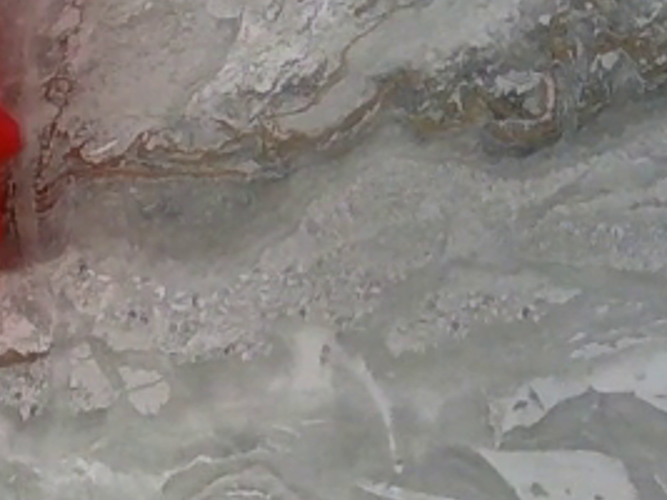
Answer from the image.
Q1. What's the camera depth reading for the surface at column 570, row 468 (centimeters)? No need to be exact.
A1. Looks like 23 centimetres.

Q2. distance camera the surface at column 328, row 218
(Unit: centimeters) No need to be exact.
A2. About 27 centimetres from the camera.

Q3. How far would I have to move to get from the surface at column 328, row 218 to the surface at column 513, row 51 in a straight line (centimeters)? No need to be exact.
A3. The distance is about 7 centimetres.

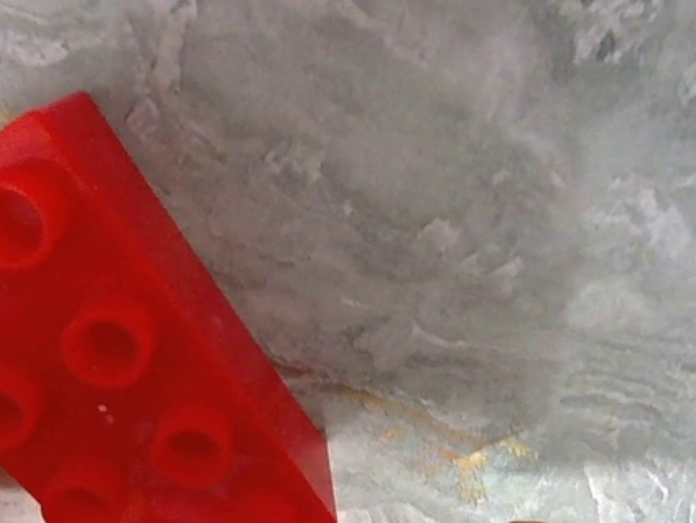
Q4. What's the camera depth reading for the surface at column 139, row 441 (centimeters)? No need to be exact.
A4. Looks like 8 centimetres.

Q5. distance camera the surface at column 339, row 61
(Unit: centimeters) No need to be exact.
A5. About 8 centimetres from the camera.

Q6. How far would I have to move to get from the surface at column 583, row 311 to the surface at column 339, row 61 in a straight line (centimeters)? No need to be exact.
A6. The distance is about 5 centimetres.

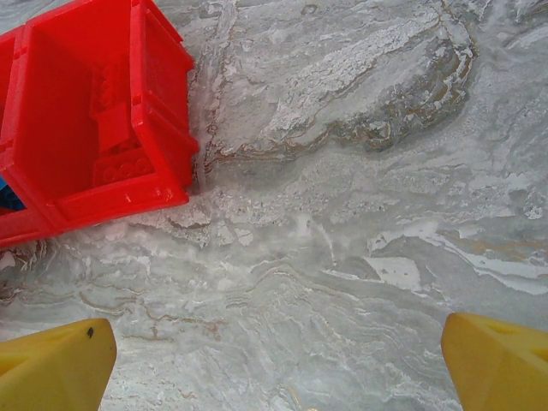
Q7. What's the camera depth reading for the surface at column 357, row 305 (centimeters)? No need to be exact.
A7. Looks like 22 centimetres.

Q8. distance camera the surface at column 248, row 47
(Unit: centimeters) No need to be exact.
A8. About 30 centimetres from the camera.

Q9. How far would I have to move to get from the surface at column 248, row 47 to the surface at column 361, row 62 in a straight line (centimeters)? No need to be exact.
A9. The distance is about 11 centimetres.

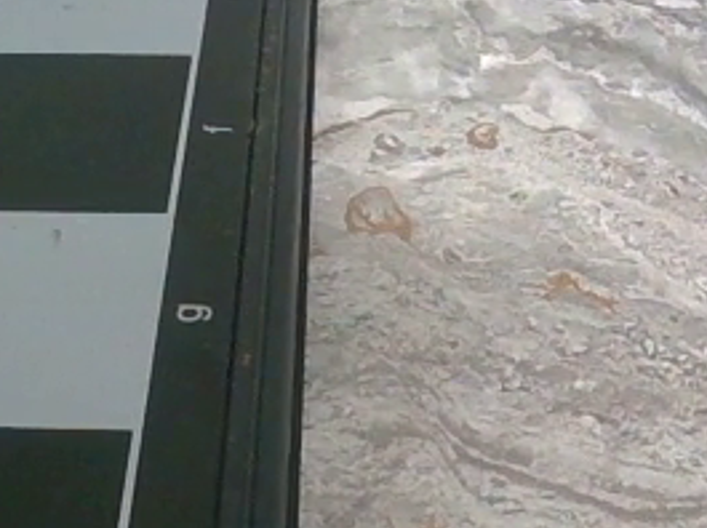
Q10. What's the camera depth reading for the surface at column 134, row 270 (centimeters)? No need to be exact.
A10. Looks like 15 centimetres.

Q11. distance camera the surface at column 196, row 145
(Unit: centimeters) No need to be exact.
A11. About 17 centimetres from the camera.

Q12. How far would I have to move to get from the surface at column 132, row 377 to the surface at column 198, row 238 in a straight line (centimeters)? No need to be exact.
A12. The distance is about 3 centimetres.

